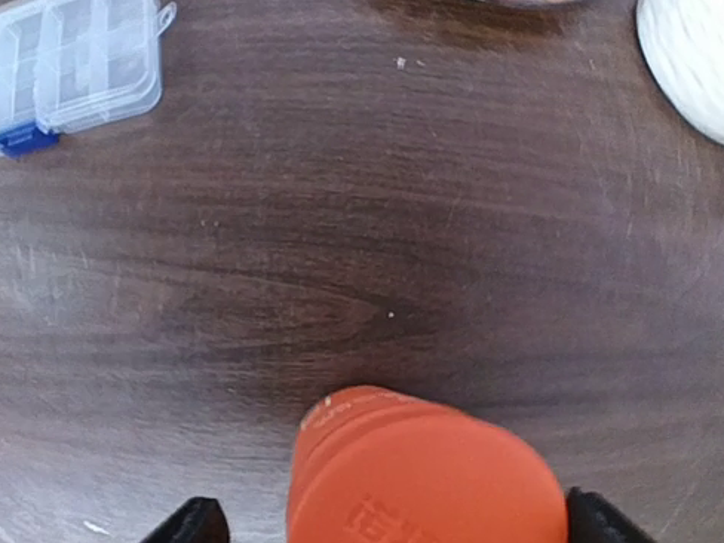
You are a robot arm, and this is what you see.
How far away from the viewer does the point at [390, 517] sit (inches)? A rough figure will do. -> The camera is 3 in from the point at [390, 517].
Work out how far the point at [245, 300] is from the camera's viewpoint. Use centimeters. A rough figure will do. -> Approximately 19 cm.
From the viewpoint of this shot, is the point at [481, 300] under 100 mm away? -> No
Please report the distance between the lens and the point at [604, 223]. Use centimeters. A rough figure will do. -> I'd say 20 cm.
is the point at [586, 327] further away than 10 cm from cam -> Yes
